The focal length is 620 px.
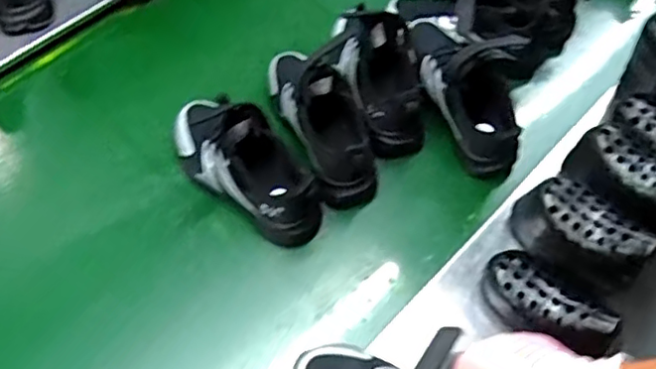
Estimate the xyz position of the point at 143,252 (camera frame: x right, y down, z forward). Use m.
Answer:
(-0.207, 0.076, 0.691)

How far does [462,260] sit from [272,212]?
211 millimetres

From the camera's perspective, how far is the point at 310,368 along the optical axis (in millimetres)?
549

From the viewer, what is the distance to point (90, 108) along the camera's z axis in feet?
2.594

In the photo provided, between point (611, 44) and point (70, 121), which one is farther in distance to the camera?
point (611, 44)

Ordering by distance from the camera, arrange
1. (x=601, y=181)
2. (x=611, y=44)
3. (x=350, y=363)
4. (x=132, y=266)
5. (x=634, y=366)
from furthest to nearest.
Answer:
(x=611, y=44) > (x=132, y=266) > (x=601, y=181) > (x=350, y=363) > (x=634, y=366)

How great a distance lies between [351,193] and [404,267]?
10.0 cm

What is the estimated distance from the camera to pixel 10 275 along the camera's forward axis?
671 millimetres

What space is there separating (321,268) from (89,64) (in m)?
0.419

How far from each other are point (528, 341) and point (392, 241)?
8.87 inches

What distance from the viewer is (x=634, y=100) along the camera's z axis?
679mm

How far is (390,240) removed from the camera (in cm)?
69.5

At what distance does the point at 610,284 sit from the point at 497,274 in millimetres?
111

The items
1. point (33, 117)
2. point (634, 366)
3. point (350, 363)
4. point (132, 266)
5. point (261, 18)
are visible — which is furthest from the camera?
point (261, 18)

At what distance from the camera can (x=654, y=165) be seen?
59.7cm

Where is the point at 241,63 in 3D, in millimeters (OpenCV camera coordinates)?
(-116, -162, 831)

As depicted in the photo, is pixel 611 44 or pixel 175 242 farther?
pixel 611 44

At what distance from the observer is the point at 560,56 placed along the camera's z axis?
0.883 meters

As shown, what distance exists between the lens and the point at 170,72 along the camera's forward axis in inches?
32.56

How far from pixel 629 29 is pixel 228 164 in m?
0.725

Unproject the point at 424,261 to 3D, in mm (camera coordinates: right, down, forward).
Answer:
(107, 86, 687)

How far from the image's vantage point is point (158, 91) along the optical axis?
81.8cm

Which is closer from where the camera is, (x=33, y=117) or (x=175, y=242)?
(x=175, y=242)
